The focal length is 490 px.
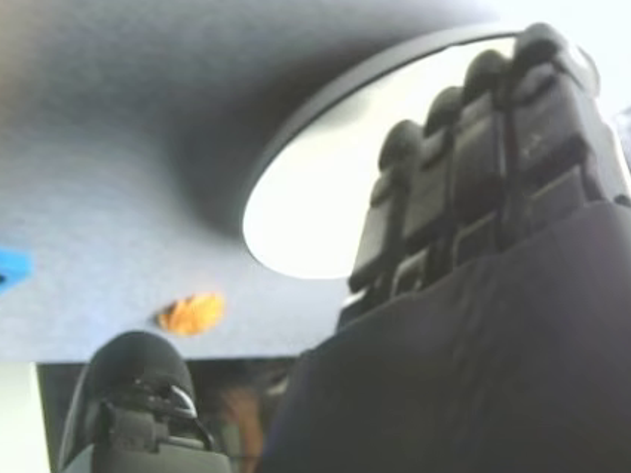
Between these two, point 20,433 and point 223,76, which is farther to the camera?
point 20,433

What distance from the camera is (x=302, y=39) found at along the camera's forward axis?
0.582 feet

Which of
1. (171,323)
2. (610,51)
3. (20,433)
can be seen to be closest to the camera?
(610,51)

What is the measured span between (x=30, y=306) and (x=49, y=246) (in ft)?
0.189

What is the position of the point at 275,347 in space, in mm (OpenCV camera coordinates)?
(-41, 117, 530)

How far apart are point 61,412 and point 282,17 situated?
556mm

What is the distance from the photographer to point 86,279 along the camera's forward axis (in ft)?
0.892

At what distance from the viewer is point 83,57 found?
156 millimetres

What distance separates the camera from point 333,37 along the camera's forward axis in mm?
181

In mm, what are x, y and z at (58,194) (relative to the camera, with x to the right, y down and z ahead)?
(-99, -17, 207)

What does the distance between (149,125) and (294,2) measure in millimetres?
70

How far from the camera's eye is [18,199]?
0.201 meters

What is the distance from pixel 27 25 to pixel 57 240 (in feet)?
0.378

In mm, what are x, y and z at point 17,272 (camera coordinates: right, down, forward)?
(-125, 15, 229)

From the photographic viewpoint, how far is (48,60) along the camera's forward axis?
0.153 meters

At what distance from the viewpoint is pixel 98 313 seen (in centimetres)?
31.2

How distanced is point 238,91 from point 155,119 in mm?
31

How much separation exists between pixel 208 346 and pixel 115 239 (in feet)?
0.701

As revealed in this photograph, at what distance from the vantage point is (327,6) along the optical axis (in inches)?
6.63

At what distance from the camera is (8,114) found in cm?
16.5

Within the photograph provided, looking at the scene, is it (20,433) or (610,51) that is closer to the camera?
(610,51)

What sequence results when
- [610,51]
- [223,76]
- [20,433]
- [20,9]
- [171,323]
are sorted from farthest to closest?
[20,433]
[171,323]
[610,51]
[223,76]
[20,9]

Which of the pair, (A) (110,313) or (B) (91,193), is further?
(A) (110,313)
